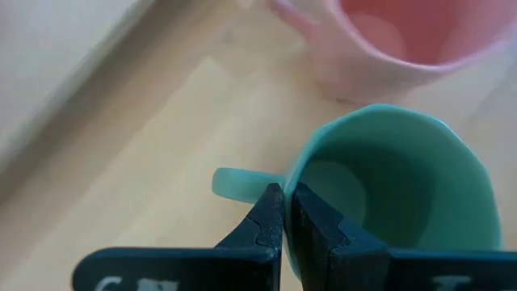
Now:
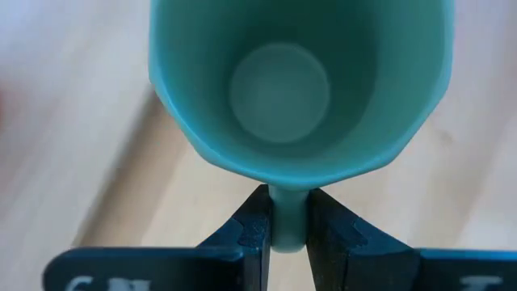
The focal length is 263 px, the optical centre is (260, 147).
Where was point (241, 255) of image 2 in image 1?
on the gripper
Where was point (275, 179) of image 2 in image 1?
moved
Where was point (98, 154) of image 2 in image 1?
[32, 91]
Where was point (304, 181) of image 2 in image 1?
moved
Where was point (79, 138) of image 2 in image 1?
[14, 65]
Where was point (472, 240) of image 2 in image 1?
out of view
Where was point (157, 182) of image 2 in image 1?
[106, 147]
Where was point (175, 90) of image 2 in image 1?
moved
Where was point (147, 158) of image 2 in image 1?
[102, 115]
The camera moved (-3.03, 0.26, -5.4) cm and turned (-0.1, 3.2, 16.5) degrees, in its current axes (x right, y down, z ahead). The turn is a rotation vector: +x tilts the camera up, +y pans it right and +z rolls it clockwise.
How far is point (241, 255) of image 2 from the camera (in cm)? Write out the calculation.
Match in image 1: it moves with the camera, so can't triangulate
Depth by eye ≈ 3.5 cm
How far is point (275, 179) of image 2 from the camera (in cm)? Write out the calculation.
Match in image 1: it moved, so can't triangulate
Depth by eye ≈ 7.2 cm
